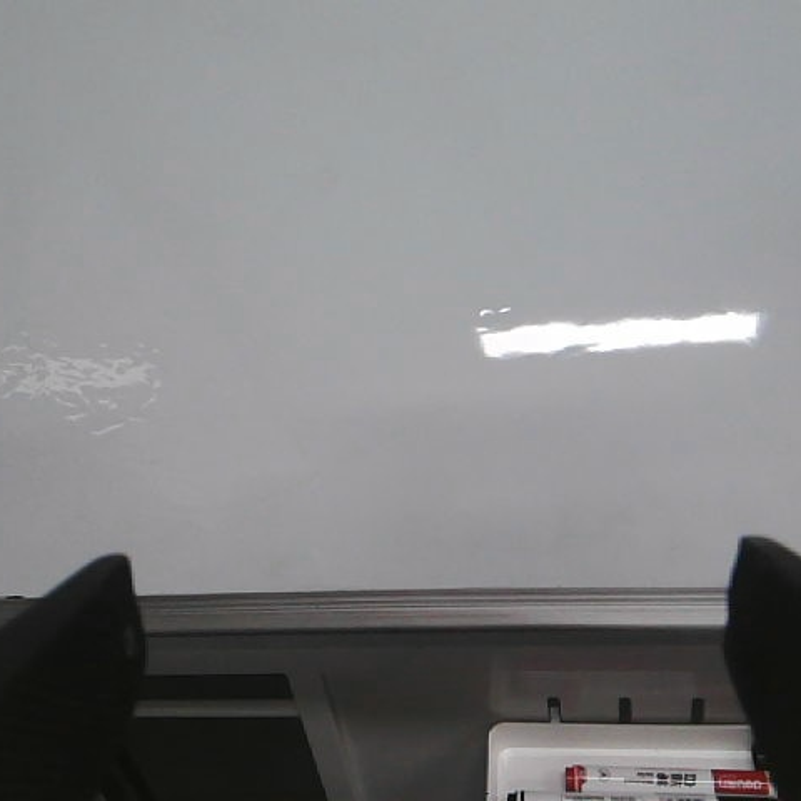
end effector to the marker seen at [591, 776] axial ... 24.8 cm.
the marker seen at [591, 776] sideways distance from gripper ... Right 8.8 cm.
Own-frame vertical end effector shift toward the marker seen at [591, 776] ... Down.
